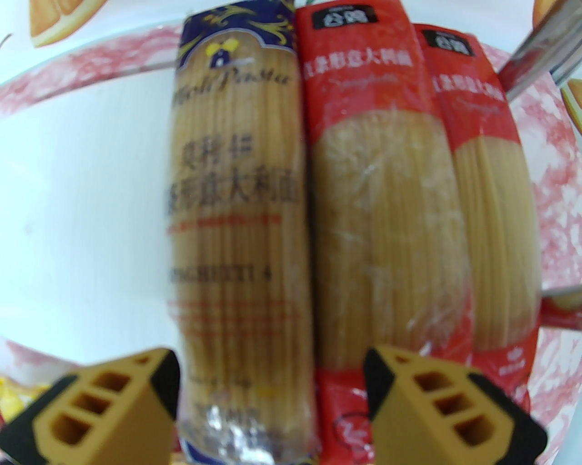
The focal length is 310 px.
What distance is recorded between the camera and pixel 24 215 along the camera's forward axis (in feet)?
0.536

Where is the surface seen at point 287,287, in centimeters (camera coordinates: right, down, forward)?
(0.6, 2.6, 11.4)

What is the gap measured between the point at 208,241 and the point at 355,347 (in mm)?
73

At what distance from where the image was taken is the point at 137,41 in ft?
0.881

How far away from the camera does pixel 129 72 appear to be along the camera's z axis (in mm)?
258

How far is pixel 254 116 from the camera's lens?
129 mm

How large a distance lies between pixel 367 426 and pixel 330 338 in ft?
0.150

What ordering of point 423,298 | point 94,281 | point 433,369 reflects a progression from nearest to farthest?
1. point 433,369
2. point 423,298
3. point 94,281

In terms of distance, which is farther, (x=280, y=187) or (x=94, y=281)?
(x=94, y=281)

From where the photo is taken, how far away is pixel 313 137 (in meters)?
0.137

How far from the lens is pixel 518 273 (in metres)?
0.113

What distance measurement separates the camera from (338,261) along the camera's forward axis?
0.121 m

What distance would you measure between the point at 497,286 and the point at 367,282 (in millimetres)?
72

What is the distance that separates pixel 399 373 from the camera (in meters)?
0.068

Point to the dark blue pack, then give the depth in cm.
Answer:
(237,181), 12.3 cm

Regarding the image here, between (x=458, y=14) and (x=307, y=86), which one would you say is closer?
(x=307, y=86)

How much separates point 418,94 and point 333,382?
13.8cm

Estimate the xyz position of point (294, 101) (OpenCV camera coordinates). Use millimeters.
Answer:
(10, -56, 136)
